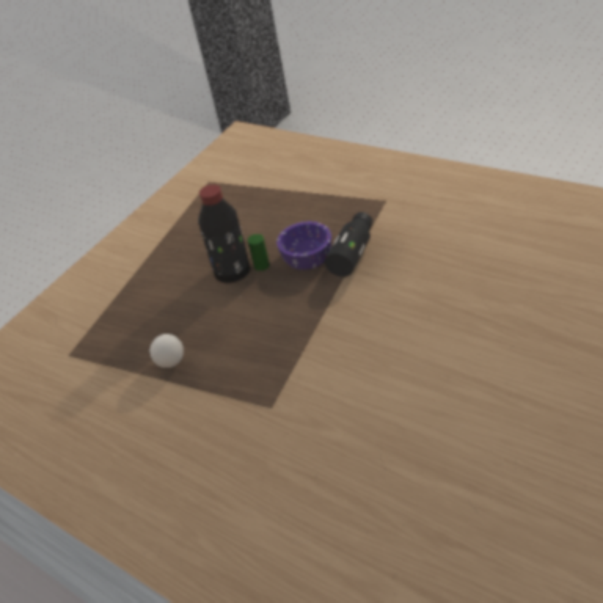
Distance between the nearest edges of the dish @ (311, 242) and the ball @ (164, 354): 0.199 m
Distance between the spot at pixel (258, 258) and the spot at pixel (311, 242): 0.087 m
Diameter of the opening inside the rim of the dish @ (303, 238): 0.067 m
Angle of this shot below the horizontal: 42 degrees
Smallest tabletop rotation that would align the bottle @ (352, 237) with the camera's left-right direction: 68 degrees
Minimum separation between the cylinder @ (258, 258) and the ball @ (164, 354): 0.176 m
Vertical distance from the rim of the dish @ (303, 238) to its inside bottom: 0.025 m
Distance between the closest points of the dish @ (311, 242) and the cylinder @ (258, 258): 0.016 m
